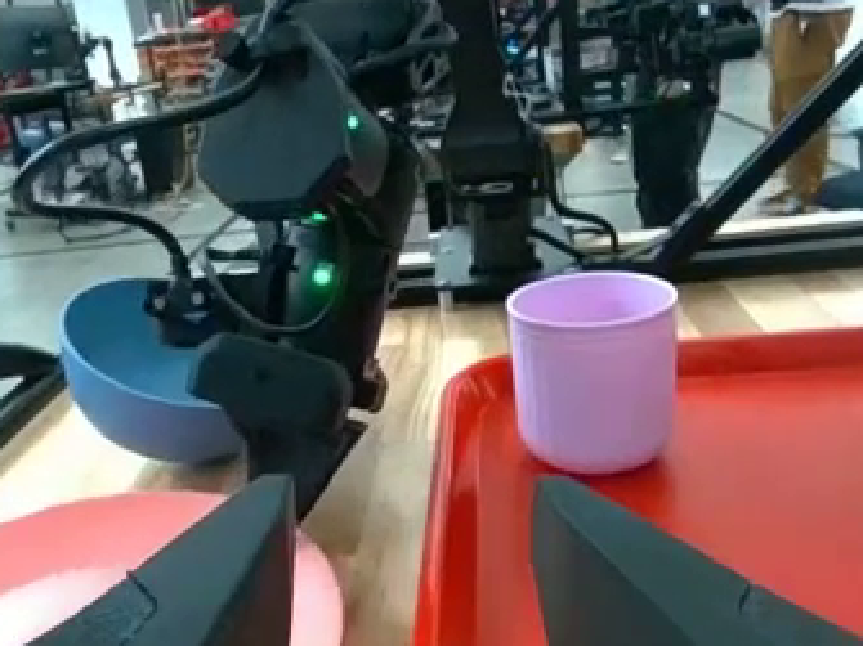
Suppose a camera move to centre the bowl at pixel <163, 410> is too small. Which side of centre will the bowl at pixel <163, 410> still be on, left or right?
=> left
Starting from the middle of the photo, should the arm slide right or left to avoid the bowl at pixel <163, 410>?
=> right
